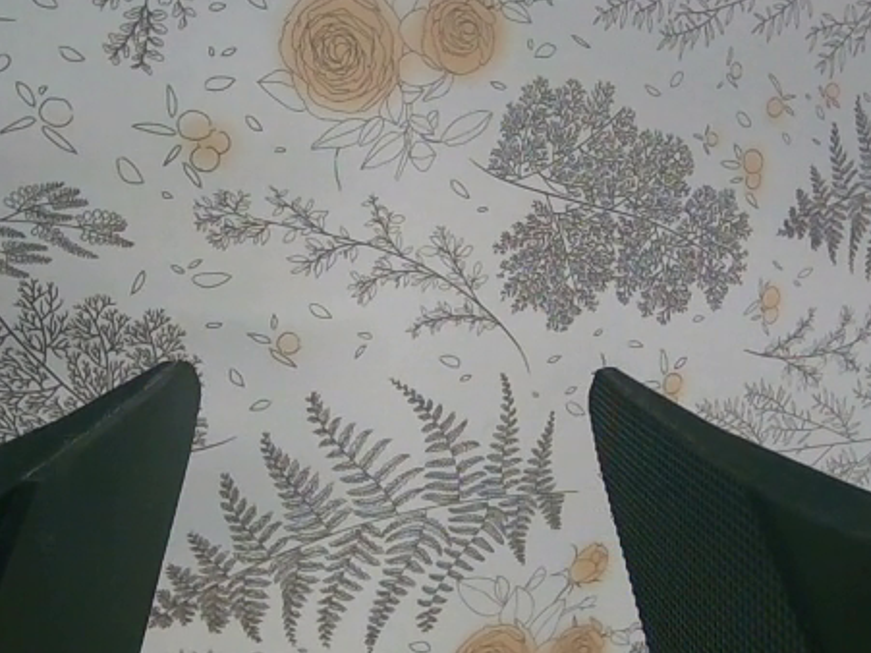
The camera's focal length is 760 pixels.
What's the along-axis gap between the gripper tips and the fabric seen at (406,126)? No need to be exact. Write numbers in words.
Eleven centimetres.
